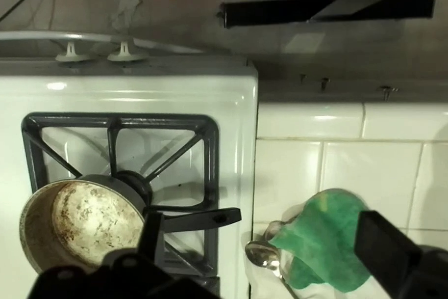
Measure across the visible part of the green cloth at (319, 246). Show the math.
Real span ≈ 11.6 cm
Edges: (318, 192), (320, 282)
Span in pixels = √((320 - 318)² + (282 - 192)²) = 90 px
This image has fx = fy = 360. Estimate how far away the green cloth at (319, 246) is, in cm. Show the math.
Distance from the camera = focal length · real span / span in pixels = 360 · 11.6 / 90 = 46.4 cm
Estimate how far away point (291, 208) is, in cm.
48.9
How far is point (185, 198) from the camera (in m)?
0.516
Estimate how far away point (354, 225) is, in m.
0.467
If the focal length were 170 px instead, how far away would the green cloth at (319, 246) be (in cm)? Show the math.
Distance from the camera = focal length · real span / span in pixels = 170 · 11.6 / 90 = 21.9 cm
